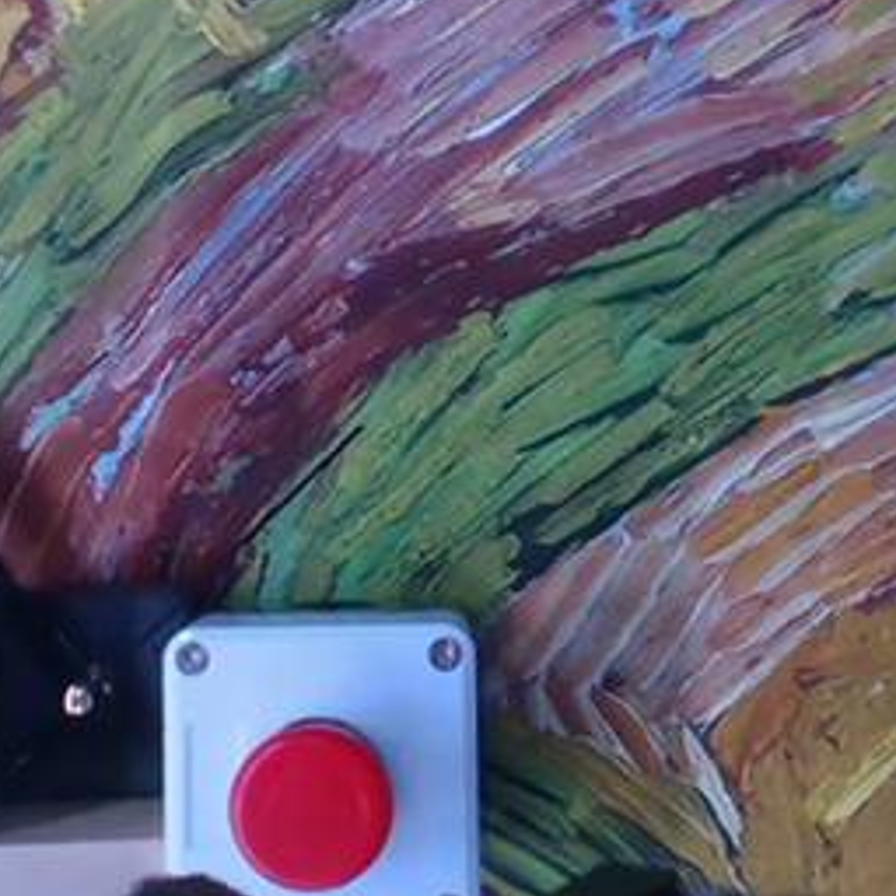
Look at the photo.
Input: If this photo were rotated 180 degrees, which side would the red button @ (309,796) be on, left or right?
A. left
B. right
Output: B
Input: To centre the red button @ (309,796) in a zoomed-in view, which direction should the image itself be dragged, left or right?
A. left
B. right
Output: B
